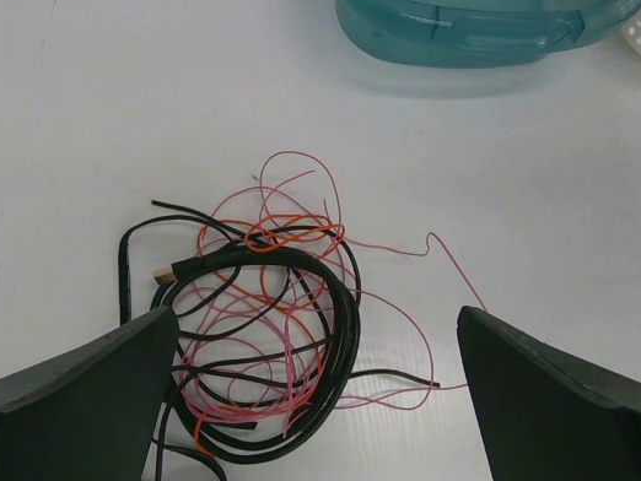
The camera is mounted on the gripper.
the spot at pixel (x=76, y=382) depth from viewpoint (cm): 9
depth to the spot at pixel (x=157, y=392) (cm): 13
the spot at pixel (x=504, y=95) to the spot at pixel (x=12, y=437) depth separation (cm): 33
